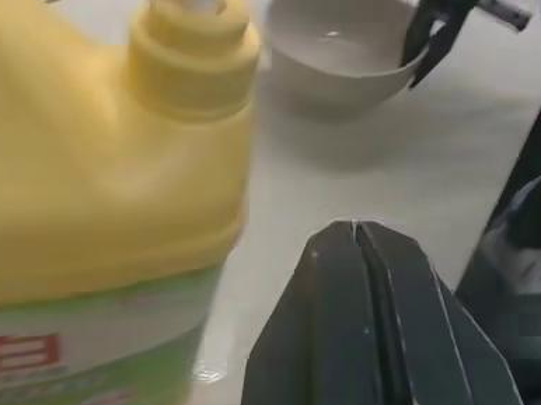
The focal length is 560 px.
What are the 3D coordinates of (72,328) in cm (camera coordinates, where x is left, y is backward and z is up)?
(5.0, -14.4, -3.2)

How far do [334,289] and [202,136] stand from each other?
0.07 meters

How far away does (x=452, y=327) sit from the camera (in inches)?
2.57

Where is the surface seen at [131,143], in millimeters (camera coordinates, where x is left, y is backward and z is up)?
(30, -124, 13)

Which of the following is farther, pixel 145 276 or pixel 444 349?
pixel 145 276

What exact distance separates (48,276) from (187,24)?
2.52 inches

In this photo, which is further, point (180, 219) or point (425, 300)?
point (180, 219)

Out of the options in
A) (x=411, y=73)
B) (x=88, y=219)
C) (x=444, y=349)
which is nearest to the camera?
(x=444, y=349)

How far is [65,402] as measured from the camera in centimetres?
17.6

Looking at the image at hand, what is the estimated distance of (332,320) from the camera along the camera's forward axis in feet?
0.21

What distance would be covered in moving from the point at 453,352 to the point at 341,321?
0.01 meters

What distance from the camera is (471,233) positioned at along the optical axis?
1.216 feet

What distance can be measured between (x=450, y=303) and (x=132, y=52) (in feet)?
0.29

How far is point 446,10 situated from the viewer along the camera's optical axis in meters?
0.38

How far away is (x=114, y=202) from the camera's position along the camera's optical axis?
0.12 m

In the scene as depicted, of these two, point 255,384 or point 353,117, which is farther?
point 353,117

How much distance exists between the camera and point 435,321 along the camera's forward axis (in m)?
0.07

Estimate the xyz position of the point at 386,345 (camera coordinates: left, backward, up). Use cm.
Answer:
(-1.3, -6.2, -1.6)

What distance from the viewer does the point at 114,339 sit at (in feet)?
0.51

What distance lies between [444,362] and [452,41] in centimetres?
37.3

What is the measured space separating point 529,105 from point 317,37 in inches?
8.66

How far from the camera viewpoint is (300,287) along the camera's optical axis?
7.4 cm

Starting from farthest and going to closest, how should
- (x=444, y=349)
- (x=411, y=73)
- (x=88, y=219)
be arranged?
(x=411, y=73)
(x=88, y=219)
(x=444, y=349)
